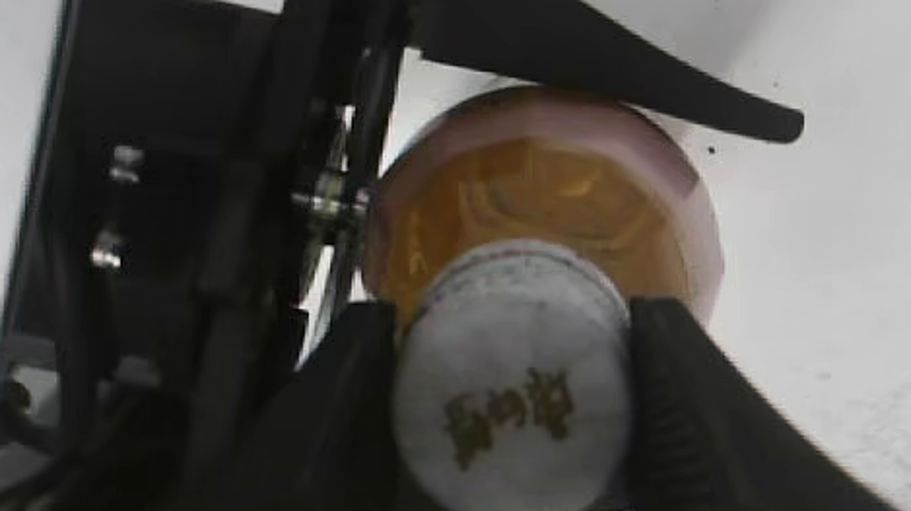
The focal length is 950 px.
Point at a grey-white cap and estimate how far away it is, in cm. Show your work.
Position in the image: (513, 401)
Opposite edges: (397, 383), (628, 383)
Apparent size = 628 - 397 = 231 px
Real size ~ 2.6 cm
Distance = focal length * real size / apparent size = 950 * 2.6 / 231 = 10.7 cm
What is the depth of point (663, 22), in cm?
31.3
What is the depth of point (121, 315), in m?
0.139
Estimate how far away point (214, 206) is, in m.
0.128
